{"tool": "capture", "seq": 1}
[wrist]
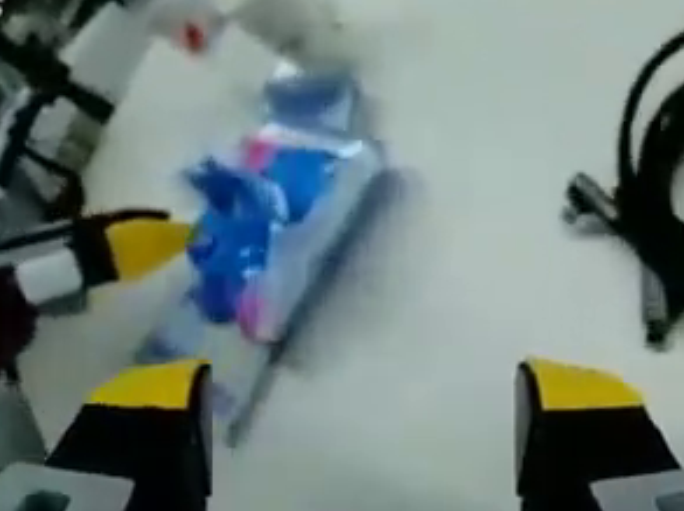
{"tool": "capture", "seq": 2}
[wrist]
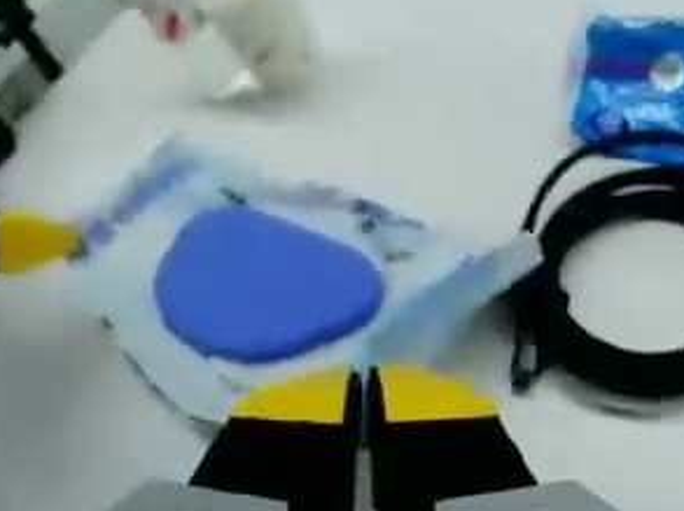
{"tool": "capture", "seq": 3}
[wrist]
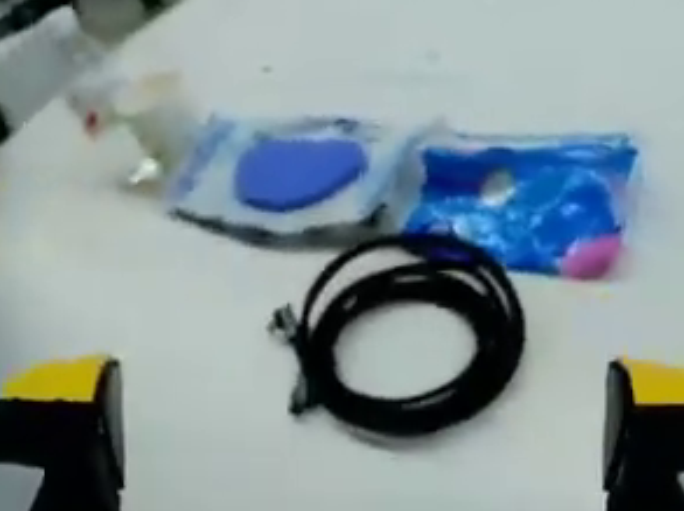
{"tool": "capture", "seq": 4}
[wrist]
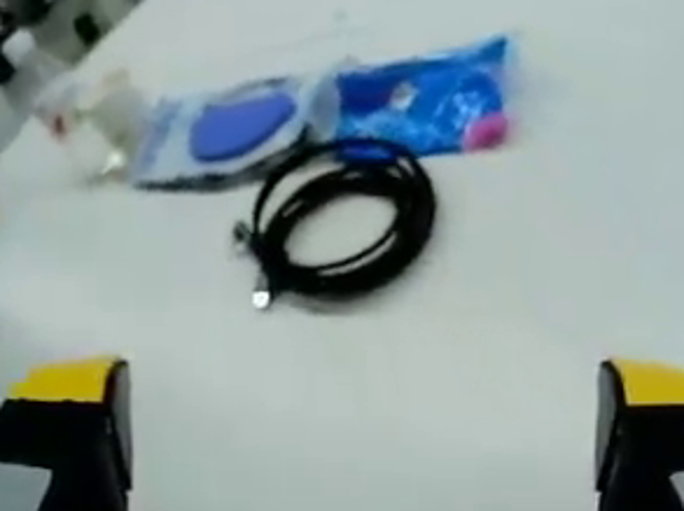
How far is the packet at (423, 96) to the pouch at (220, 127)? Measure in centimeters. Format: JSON {"result_cm": 18.9}
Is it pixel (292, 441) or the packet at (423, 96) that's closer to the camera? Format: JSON {"result": "pixel (292, 441)"}
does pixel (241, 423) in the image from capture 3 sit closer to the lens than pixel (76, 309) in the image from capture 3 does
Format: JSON {"result": true}
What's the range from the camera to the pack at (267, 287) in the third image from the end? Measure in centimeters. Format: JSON {"result_cm": 19.3}
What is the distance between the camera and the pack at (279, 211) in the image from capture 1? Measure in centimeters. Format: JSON {"result_cm": 21.2}
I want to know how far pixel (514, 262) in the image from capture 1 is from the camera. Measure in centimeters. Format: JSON {"result_cm": 18.2}
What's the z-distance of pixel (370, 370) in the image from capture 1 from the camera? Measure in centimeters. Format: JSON {"result_cm": 21.0}
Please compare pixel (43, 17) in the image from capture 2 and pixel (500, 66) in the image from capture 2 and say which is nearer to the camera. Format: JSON {"result": "pixel (500, 66) in the image from capture 2"}
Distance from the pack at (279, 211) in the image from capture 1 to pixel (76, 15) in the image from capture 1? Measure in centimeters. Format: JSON {"result_cm": 540.1}
